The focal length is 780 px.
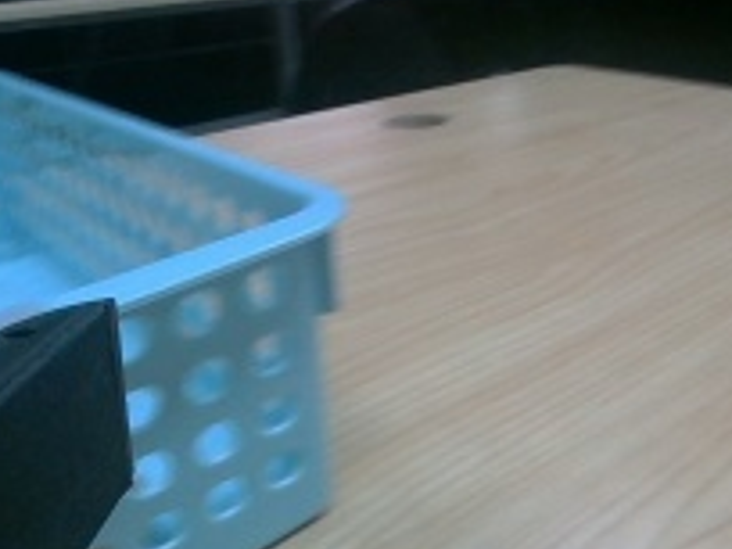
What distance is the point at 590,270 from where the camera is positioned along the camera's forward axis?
0.32 m

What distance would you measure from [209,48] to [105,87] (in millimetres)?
290

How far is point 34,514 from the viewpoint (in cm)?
7.4

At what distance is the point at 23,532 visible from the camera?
7.2cm

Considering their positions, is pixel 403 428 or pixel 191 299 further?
pixel 403 428

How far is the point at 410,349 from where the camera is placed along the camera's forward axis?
27.4 cm

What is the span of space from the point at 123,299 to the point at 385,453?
11.8cm

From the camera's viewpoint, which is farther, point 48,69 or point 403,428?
point 48,69

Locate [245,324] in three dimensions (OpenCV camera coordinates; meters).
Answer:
(-0.024, 0.010, 0.160)

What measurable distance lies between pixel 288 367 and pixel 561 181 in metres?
0.30

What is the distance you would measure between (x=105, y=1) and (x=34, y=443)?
1574 millimetres

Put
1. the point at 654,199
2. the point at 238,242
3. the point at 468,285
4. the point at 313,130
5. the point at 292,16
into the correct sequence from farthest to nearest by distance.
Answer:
the point at 292,16
the point at 313,130
the point at 654,199
the point at 468,285
the point at 238,242

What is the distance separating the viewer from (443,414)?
237 mm

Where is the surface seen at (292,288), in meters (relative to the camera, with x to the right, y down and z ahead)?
(-0.015, 0.003, 0.166)

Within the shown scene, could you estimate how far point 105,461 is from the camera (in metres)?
0.09

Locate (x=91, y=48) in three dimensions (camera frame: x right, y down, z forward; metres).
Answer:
(-0.675, -0.561, 1.978)

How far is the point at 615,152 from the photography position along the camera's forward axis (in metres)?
0.48

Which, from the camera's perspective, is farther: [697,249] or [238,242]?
[697,249]

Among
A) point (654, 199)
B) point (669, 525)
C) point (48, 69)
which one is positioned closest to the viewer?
point (669, 525)

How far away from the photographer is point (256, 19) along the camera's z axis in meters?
2.15

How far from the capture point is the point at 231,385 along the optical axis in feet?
0.54

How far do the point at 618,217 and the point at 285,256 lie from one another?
0.26 m

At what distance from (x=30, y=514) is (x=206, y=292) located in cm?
8.2
